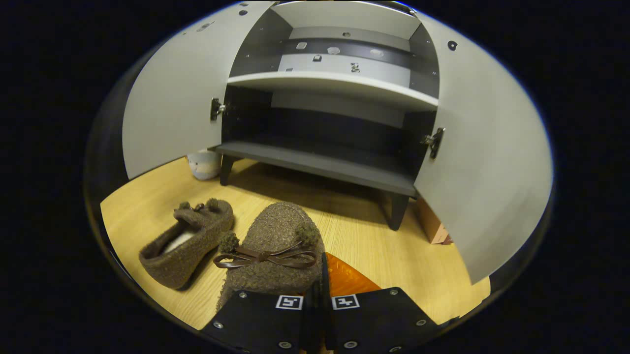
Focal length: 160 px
the wooden floor seen at column 369, row 245 camera range = 0.279 m
camera depth of the cardboard box seen at column 433, row 226 = 0.287 m
true distance the brown fuzzy shoe seen at column 276, row 236 to the cardboard box seen at column 433, row 226 = 0.363 m
which farther the brown fuzzy shoe seen at column 276, row 236 or the shoe cabinet seen at column 320, row 167 = the shoe cabinet
the point at column 298, row 276/the point at column 235, row 129 closer to camera = the point at column 298, row 276
range to the point at column 317, row 292 = 0.083 m
